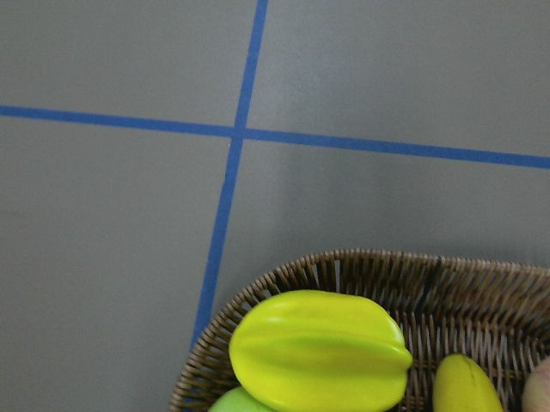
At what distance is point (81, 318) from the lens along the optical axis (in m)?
0.286

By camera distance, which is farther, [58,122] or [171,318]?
[58,122]

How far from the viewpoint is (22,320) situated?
0.939 ft

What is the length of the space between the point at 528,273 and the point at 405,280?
0.237 feet

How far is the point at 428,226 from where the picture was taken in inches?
11.86

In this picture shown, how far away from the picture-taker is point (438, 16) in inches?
14.07

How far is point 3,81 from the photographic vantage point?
347mm

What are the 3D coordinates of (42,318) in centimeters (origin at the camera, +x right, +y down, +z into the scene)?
(-16.9, 8.3, 28.6)

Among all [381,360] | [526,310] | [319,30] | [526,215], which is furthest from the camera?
[319,30]

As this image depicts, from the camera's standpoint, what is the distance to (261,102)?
33.5 cm

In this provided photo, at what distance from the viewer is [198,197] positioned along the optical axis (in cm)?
31.1

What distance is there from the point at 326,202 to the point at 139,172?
151 millimetres

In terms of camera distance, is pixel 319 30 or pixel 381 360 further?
pixel 319 30

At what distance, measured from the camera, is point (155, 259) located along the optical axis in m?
0.298

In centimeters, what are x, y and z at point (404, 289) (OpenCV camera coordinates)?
(8.5, 5.6, 26.2)

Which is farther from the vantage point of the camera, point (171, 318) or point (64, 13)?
point (64, 13)

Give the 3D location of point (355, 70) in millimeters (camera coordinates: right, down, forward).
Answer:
(69, -116, 342)

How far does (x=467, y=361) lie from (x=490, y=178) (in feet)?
0.482

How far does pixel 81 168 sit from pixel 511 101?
0.360 metres

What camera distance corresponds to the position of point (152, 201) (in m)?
0.311

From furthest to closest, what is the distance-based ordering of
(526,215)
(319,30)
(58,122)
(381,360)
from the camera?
(319,30) → (58,122) → (526,215) → (381,360)

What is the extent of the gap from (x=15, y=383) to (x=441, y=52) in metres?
0.421

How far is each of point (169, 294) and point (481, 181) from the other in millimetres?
254
